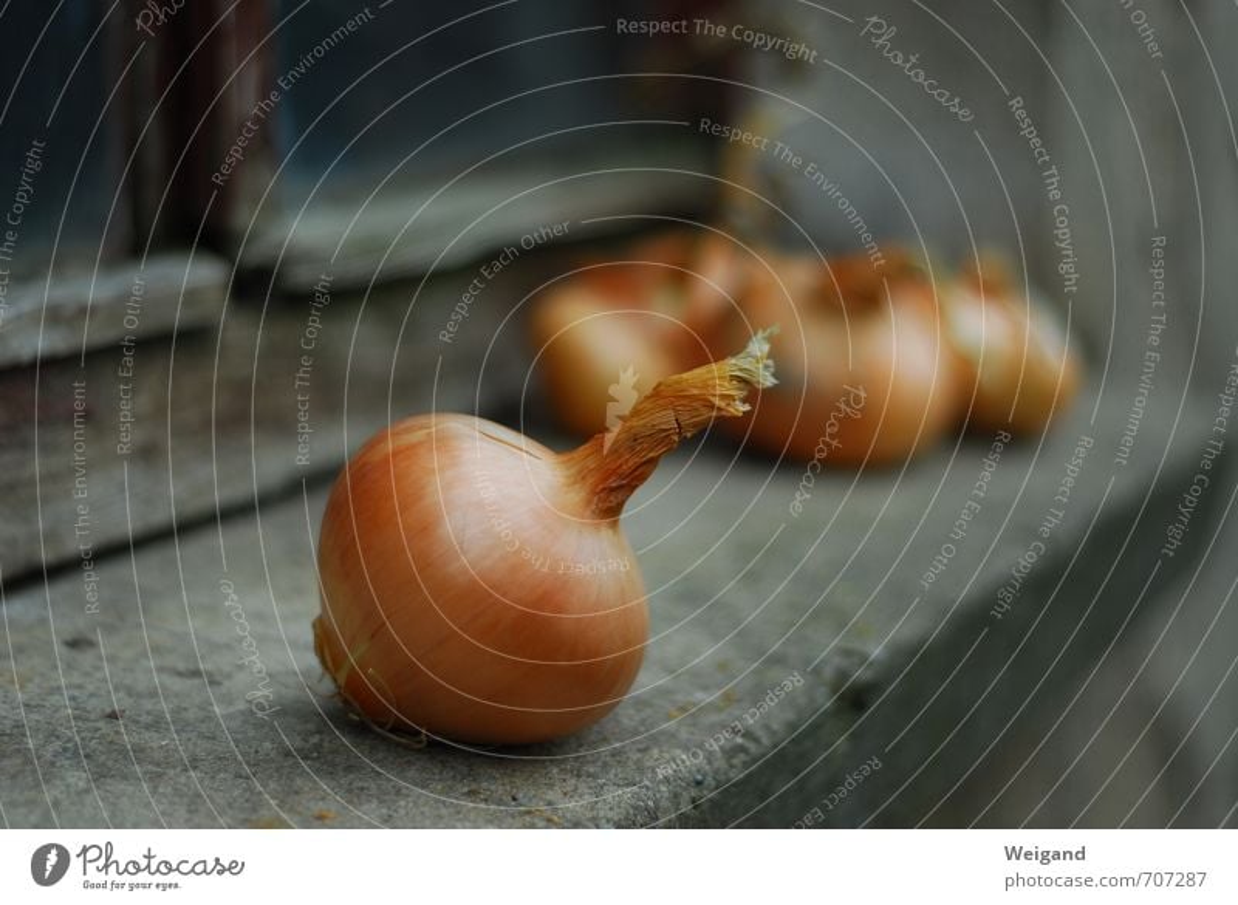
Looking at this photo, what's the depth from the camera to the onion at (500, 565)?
405 millimetres
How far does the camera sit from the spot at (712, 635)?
521 millimetres
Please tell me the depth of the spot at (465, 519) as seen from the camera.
406 millimetres
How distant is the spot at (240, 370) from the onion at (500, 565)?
189 millimetres
